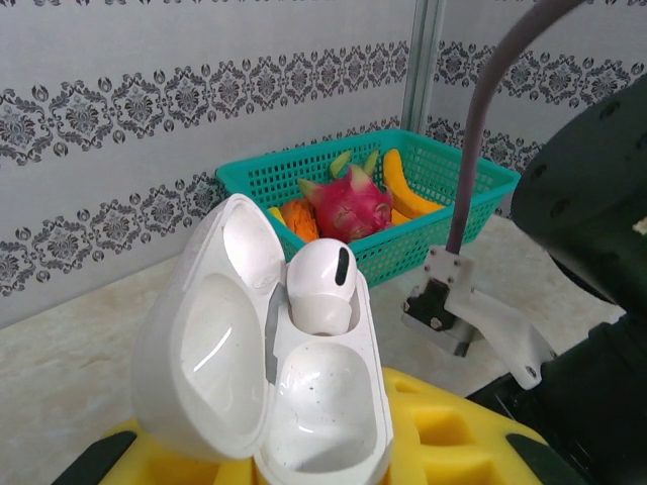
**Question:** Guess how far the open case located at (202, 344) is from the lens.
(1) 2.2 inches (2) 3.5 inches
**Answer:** (1)

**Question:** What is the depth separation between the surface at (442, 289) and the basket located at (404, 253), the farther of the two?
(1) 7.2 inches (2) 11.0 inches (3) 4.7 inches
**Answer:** (2)

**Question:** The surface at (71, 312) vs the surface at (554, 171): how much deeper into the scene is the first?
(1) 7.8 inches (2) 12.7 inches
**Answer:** (2)

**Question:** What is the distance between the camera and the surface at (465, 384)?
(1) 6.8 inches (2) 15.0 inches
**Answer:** (2)

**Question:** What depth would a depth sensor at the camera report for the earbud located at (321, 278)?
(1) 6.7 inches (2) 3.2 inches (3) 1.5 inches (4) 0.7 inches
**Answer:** (2)

